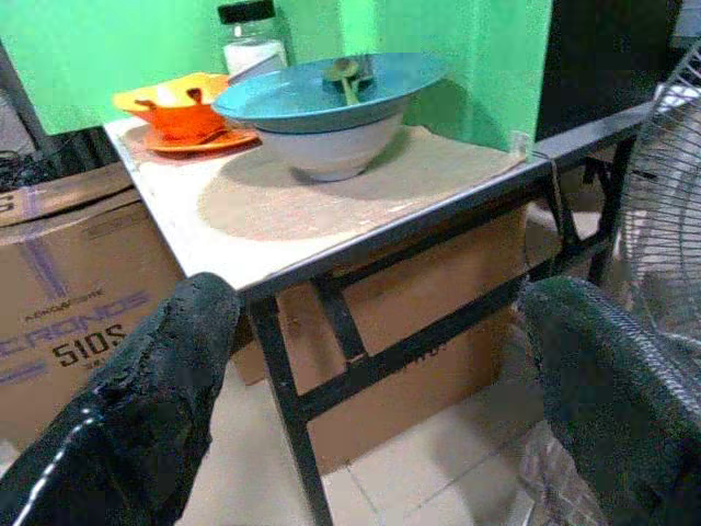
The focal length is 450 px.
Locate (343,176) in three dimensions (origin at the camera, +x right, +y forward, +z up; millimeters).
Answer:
(-6, 401, 75)

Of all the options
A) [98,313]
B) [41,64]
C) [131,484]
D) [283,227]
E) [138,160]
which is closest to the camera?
[131,484]

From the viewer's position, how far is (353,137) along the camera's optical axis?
0.362 metres

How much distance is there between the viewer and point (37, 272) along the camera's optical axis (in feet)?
2.573

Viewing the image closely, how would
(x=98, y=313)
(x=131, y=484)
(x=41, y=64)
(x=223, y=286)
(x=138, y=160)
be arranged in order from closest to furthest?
(x=131, y=484), (x=223, y=286), (x=138, y=160), (x=41, y=64), (x=98, y=313)

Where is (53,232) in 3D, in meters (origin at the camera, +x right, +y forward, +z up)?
(-0.520, 0.773, 0.048)

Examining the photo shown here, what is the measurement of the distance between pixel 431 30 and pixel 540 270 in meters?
0.373

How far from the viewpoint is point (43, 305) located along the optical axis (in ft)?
2.651

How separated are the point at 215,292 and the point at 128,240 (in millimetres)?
839

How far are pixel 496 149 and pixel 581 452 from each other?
14.96 inches

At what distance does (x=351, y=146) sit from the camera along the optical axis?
0.372m

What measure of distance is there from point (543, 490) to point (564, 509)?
0.080ft

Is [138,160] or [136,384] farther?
[138,160]

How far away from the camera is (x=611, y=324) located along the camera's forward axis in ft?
0.238

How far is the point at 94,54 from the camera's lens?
27.17 inches

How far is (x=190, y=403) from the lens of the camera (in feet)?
0.232

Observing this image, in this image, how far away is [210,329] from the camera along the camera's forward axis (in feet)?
0.279

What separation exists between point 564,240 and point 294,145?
1.538 ft

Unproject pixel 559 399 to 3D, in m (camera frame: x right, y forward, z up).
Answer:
(0.041, 0.086, -0.027)

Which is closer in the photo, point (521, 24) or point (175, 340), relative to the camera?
point (175, 340)

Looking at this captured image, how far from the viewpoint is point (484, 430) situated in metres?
0.843

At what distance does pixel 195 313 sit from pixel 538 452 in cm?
45.5

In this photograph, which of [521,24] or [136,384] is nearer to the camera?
[136,384]
